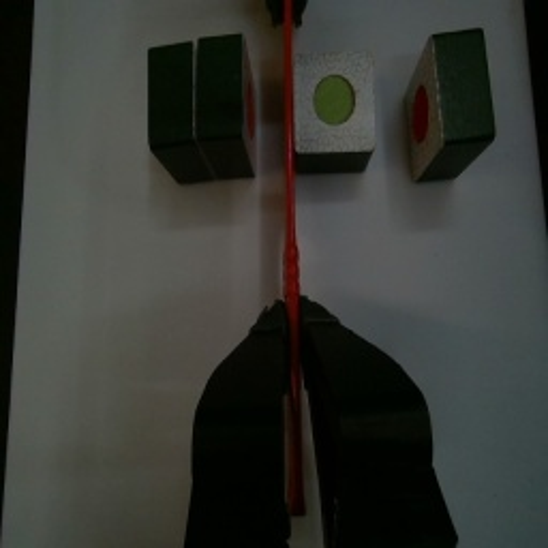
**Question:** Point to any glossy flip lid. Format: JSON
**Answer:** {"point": null}

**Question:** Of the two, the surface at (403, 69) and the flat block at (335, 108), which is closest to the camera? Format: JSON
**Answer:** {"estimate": "flat block at (335, 108)"}

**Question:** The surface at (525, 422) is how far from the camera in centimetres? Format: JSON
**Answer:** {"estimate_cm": 15.2}

